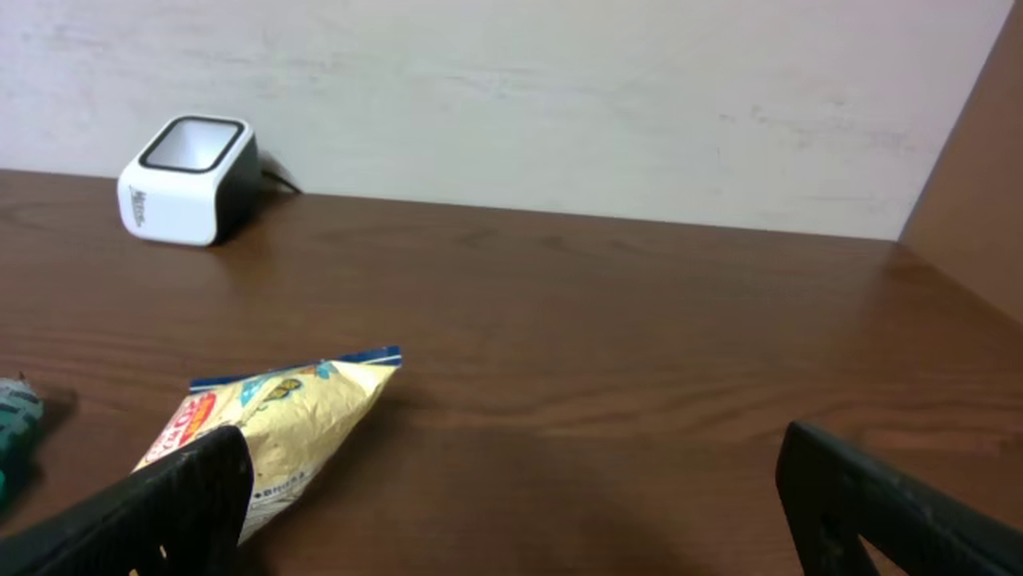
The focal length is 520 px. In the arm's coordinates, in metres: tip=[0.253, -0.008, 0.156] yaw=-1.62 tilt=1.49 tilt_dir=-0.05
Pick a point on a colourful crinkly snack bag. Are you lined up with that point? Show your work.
Colourful crinkly snack bag: at (296, 408)
Spot straight below the gripper: below the image
Error right in the image ≈ -0.085 m
Error up in the image ≈ 0.101 m
Image right, in the arm's axes = (cos(yaw), sin(yaw)) = (cos(-1.62), sin(-1.62)) = (-0.049, -0.999)
Image up, in the arm's axes = (-sin(yaw), cos(yaw)) = (0.999, -0.049)
Move = error right × image right + error up × image up = -0.085 × (-0.049, -0.999) + 0.101 × (0.999, -0.049) = (0.105, 0.080) m
Target = tip + move = (0.253, -0.008) + (0.105, 0.080) = (0.358, 0.072) m
Distance to move = √(0.105² + 0.080²) = 0.132 m
Lined up (within 0.02 m)? 0.132 ≥ 0.02, so no
